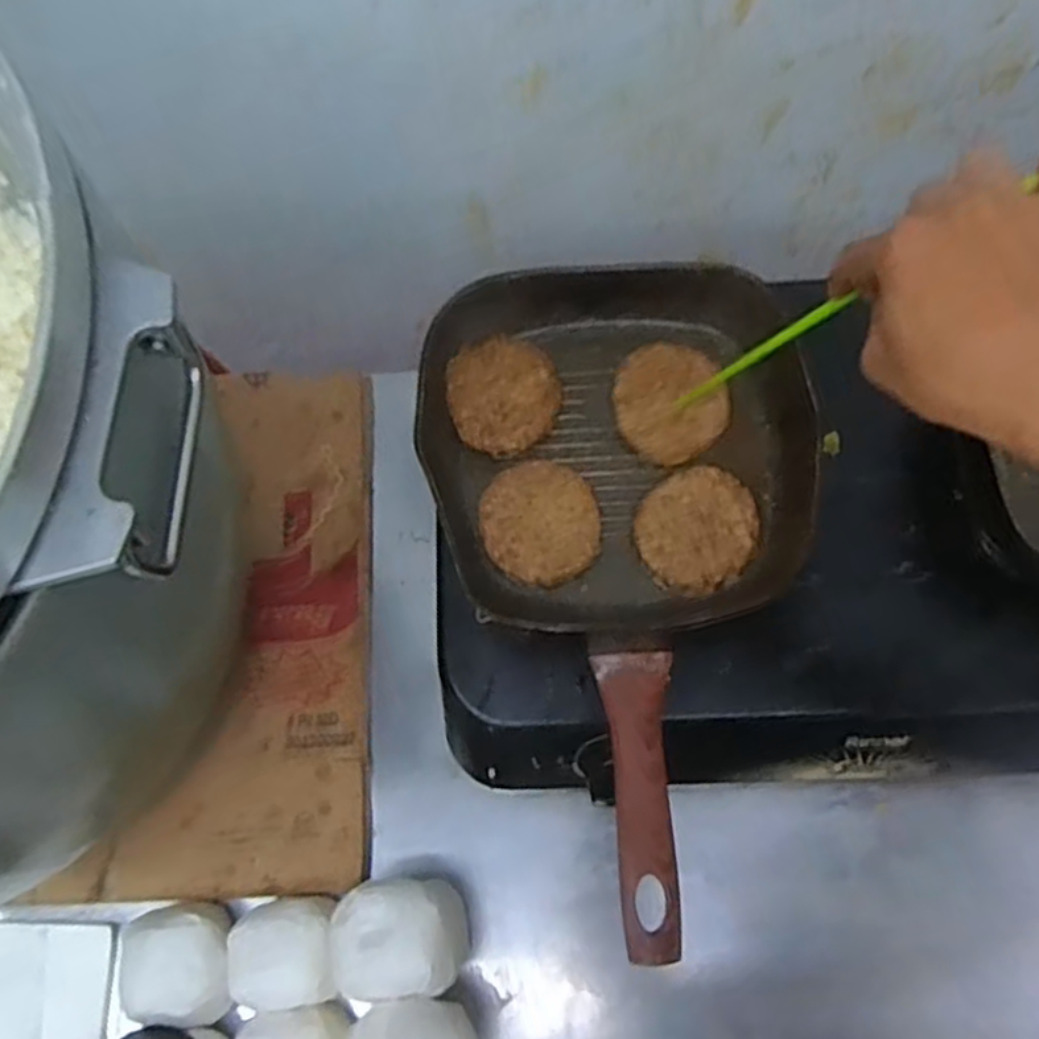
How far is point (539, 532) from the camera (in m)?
0.549
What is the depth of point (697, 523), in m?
0.546
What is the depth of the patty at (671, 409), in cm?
57.3
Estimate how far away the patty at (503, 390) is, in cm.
57.2
